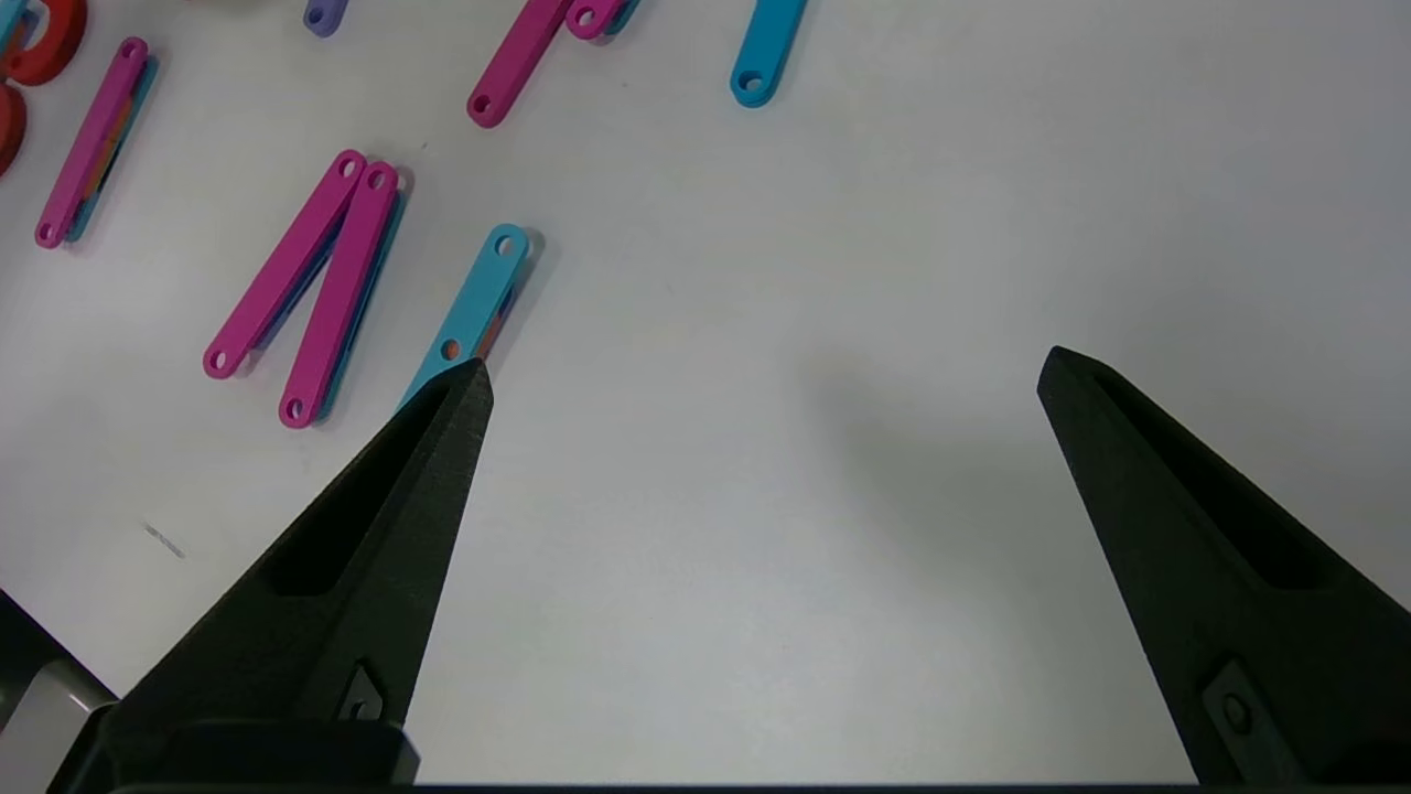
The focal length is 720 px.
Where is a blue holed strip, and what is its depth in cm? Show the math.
Location: (149, 70)
Edge pixels: (71, 242), (156, 59)
Apparent size = √((156 - 71)² + (242 - 59)²) = 202 px
Actual size ≈ 11.6 cm
Distance = focal length × actual size / apparent size = 720 × 11.6 / 202 = 41.3 cm
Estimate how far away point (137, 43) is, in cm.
40.5
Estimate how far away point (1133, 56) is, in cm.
25.4
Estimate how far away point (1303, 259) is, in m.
0.228
